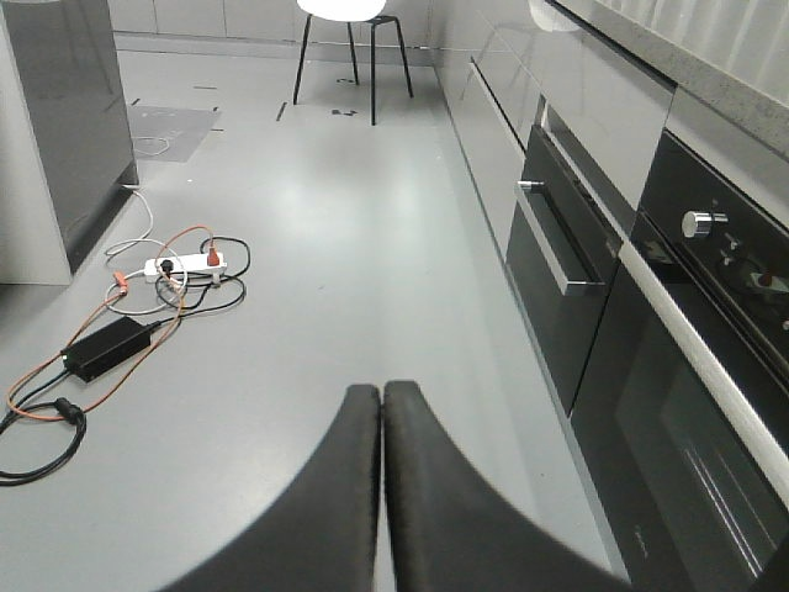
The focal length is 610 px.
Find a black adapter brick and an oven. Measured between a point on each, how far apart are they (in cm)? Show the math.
Black adapter brick: pixel (116, 342), depth ~ 141.3 cm
Oven: pixel (681, 418), depth ~ 80.4 cm
Offset across the image ~ 100.1 cm
Depth offset = 141.3 - 80.4 = 60.9 cm
Distance = sqrt(offset across the image**2 + depth offset**2) = sqrt(100.1**2 + 60.9**2) = 117.2 cm
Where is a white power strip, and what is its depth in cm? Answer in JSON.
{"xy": [195, 264], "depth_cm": 173.3}
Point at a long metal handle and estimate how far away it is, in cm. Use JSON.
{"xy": [746, 422], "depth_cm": 60.4}
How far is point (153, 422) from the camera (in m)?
1.283
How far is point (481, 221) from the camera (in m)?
2.142
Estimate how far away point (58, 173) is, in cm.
160.4
